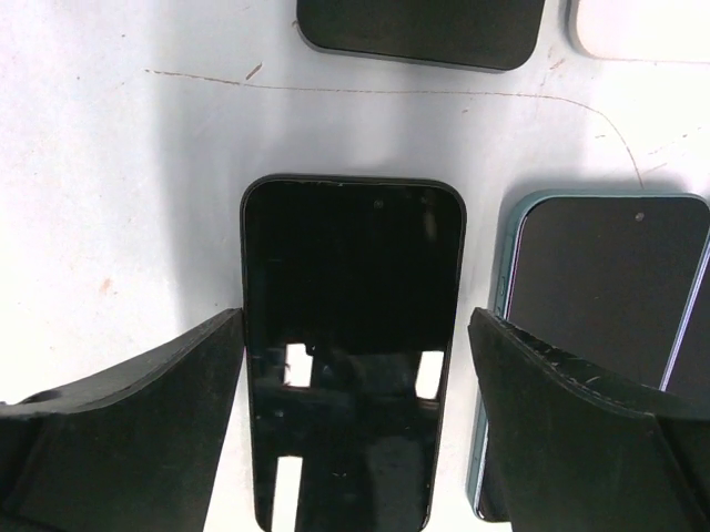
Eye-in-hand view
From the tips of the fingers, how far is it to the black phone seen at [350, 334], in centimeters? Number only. 0.8
